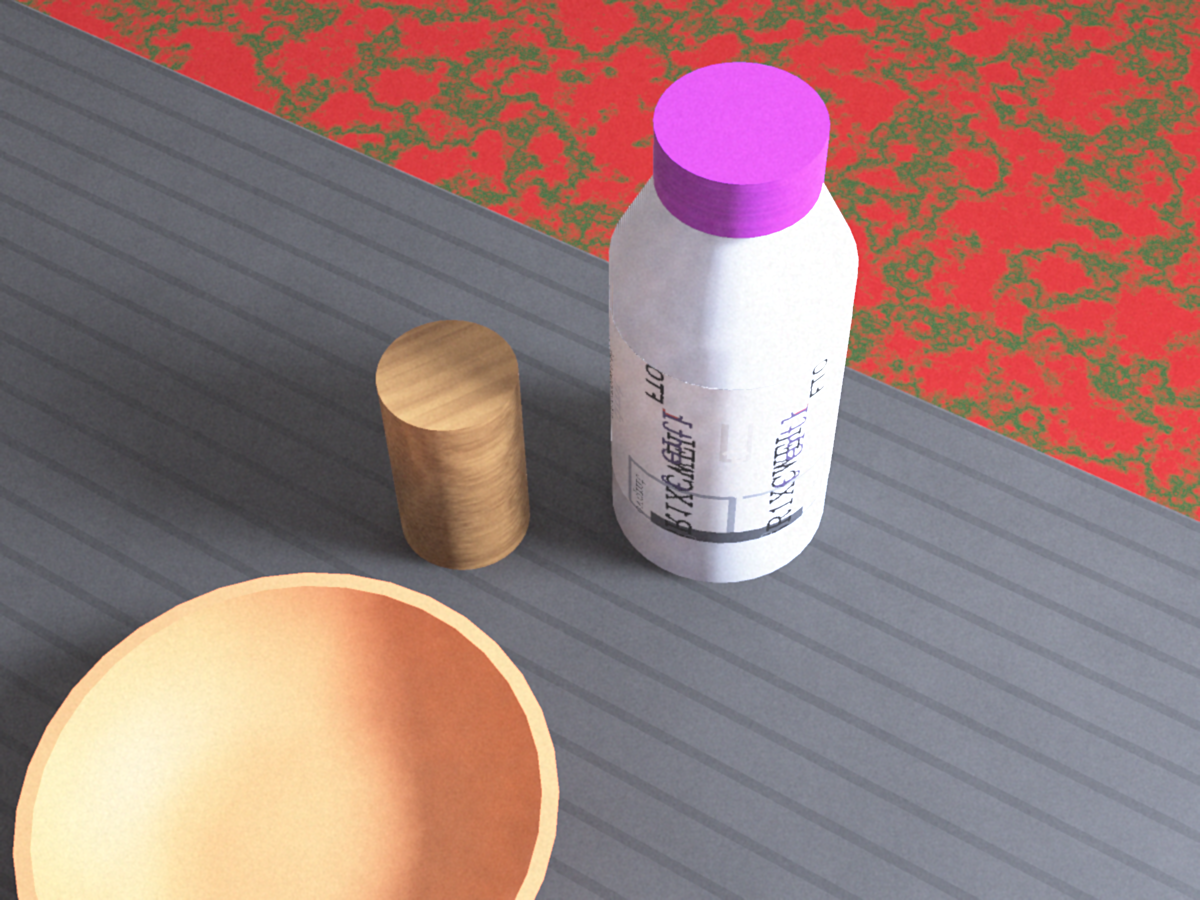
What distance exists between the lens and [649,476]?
14.33 inches

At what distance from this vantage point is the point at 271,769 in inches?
14.00

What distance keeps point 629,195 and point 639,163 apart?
0.136 ft

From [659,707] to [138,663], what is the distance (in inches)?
4.04

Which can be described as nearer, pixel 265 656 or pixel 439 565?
pixel 265 656

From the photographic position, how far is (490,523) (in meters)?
0.377

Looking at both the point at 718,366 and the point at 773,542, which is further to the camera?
the point at 773,542

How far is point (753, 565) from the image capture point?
0.381m

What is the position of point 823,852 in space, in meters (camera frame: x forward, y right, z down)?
(0.348, 0.043, 0.077)

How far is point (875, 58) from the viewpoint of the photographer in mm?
1740

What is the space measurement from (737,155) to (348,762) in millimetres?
141

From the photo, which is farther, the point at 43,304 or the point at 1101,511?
the point at 43,304

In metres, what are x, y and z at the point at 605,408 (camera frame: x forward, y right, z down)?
(0.413, 0.001, -0.009)

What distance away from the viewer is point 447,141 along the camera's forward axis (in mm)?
1681

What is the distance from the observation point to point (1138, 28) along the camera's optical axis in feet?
5.776

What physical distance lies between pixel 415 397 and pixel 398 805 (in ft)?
0.258

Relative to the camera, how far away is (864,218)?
161.5 cm

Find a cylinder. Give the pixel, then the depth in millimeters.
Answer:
[455,442], 352 millimeters
